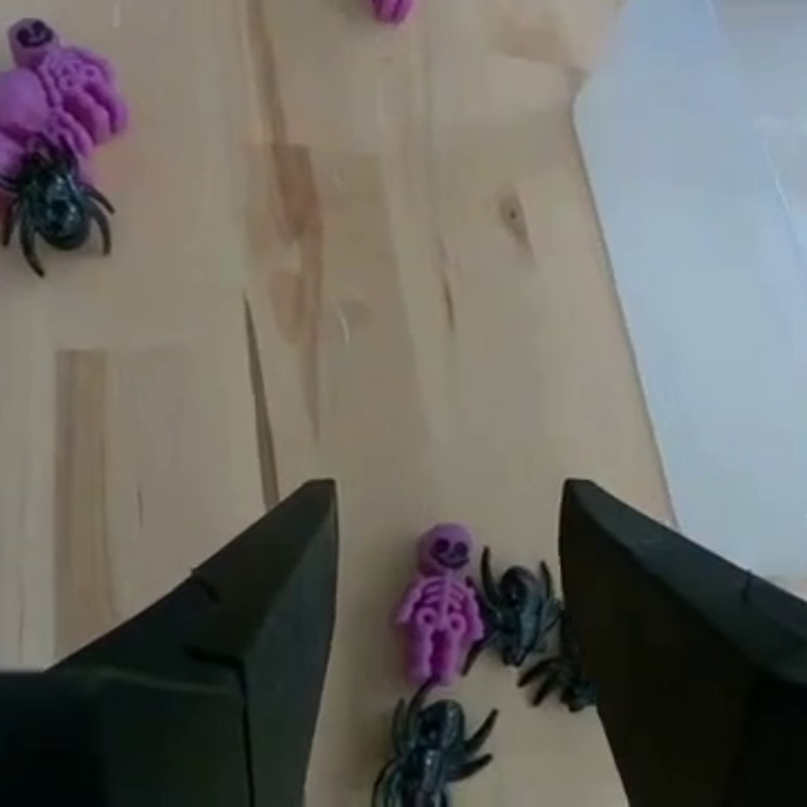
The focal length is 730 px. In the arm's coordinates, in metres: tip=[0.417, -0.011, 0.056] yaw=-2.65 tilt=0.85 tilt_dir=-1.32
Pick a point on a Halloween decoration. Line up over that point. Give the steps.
Halloween decoration: at (440, 601)
Spot straight below the gripper: (364, 606)
Gap right in the image ≈ 0.016 m
Gap up in the image ≈ 0.000 m
Image right, in the arm's axes = (cos(yaw), sin(yaw)) = (cos(-2.65), sin(-2.65)) = (-0.882, -0.472)
Image up, in the arm's axes = (-sin(yaw), cos(yaw)) = (0.472, -0.882)
Move = gap right × image right + gap up × image up = 0.016 × (-0.882, -0.472) + 0.000 × (0.472, -0.882) = (-0.014, -0.008) m
New position = tip + move = (0.417, -0.011) + (-0.014, -0.008) = (0.403, -0.019) m
Distance to move = √((-0.014)² + (-0.008)²) = 0.016 m
Lined up to begin with (within 0.02 m)? 0.016 < 0.02, so yes
